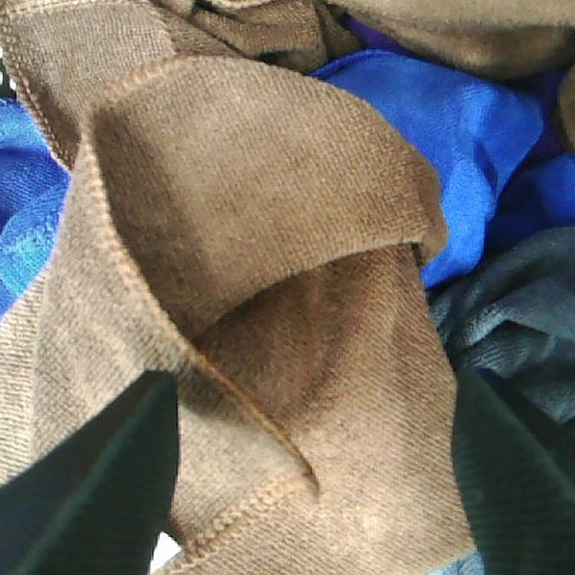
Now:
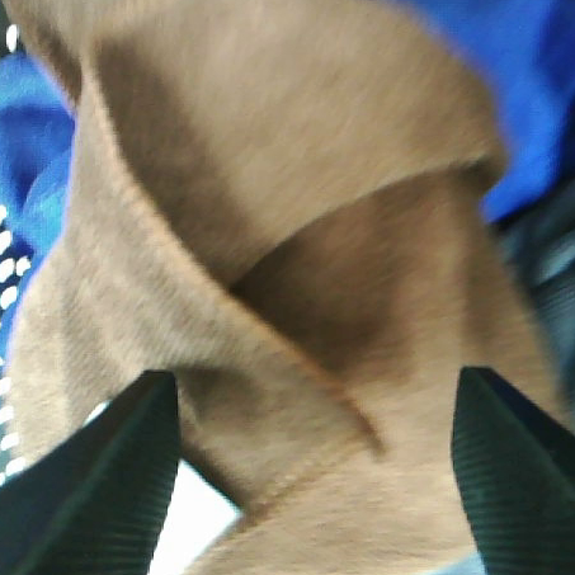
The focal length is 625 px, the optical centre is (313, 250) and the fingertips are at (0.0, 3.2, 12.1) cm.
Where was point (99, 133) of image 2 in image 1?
[91, 196]
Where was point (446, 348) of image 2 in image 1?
[380, 402]
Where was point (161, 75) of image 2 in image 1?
[149, 143]
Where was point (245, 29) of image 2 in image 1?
[226, 113]
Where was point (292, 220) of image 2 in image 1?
[256, 282]
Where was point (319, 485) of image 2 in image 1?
[259, 522]
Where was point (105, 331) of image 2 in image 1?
[78, 373]
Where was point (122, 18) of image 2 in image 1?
[118, 90]
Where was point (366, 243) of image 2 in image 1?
[316, 306]
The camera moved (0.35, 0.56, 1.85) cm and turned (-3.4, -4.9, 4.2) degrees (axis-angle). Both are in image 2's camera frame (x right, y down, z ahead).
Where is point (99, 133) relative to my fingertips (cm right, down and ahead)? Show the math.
In image 1: (91, 196)
Lens distortion: small
With the camera's turn undone = (91, 196) rotated by (3.4, 4.9, -4.2) degrees = (144, 175)
Parallax in x = 144 - 99 = 45 px
Pixels from centre = 144 - 313 = -169 px
Depth = (focal length · move right - pixels from centre · move ahead) / parallax = (625 · 0.35 - (-169) · 1.85) / 45 = (218.75 - (-312.65)) / 45 = 531.4 / 45 = 11.8 cm
Right of the camera = (x - centre x) · depth / focal length = (99 - 313) · 11.8 / 625 = -4.0 cm
Down from the camera = (y - centre y) · depth / focal length = (133 - 250) · 11.8 / 625 = -2.2 cm
Offset = (right, down, depth) - fingertips = (-4.0, -2.2, 11.8) - (0.0, 3.2, 12.1) = (-4.0, -5.4, -0.3) cm
Between the fingers? no
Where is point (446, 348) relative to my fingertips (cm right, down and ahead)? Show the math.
In image 1: (380, 402)
Lens distortion: small
With the camera's turn undone = (380, 402) rotated by (3.4, 4.9, -4.2) degrees = (443, 358)
Parallax in y = 358 - 348 = 10 px
Pixels from centre = 358 - 250 = 108 px
Depth = (focal length · move down - pixels from centre · move ahead) / parallax = (625 · 0.56 - 108 · 1.85) / 10 = (350 - 199.8) / 10 = 150.2 / 10 = 15.0 cm
Right of the camera = (x - centre x) · depth / focal length = (446 - 313) · 15.0 / 625 = 3.2 cm
Down from the camera = (y - centre y) · depth / focal length = (348 - 250) · 15.0 / 625 = 2.4 cm
Offset = (right, down, depth) - fingertips = (3.2, 2.4, 15.0) - (0.0, 3.2, 12.1) = (3.2, -0.8, 2.9) cm
Between the fingers? no
